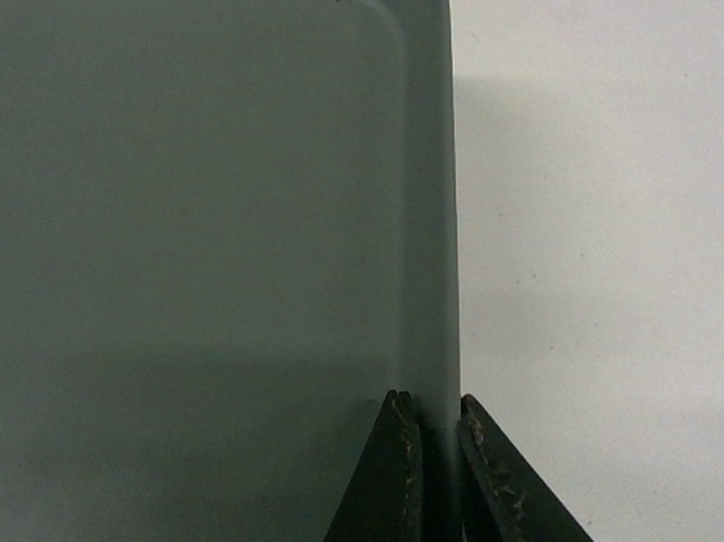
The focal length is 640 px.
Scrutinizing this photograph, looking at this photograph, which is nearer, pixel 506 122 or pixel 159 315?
pixel 159 315

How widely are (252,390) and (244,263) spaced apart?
25mm

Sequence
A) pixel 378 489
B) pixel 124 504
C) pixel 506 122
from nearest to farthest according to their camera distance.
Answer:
pixel 378 489
pixel 124 504
pixel 506 122

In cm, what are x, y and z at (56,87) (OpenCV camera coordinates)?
(-6.7, -4.0, 14.0)

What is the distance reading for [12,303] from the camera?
0.115 m

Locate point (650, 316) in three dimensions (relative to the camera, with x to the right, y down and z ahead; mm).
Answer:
(79, 13, 175)

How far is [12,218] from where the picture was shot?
123 mm

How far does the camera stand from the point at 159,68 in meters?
0.143

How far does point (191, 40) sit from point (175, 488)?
0.099 meters

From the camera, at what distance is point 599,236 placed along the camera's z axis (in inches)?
7.36

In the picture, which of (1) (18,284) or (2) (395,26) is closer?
(1) (18,284)

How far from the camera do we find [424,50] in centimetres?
13.8

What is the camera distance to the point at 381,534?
7.0 centimetres

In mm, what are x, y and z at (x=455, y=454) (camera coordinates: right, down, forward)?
(12, 25, 86)

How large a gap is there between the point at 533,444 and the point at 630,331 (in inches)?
1.71

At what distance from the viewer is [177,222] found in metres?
0.124

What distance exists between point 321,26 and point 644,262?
0.111 metres

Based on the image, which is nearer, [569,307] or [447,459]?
[447,459]

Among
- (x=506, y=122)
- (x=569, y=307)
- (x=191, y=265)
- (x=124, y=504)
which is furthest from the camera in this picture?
(x=506, y=122)

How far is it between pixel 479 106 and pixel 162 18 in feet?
0.342

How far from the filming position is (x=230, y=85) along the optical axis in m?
0.142

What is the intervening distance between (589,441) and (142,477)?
107mm

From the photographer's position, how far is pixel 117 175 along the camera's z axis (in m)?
0.129
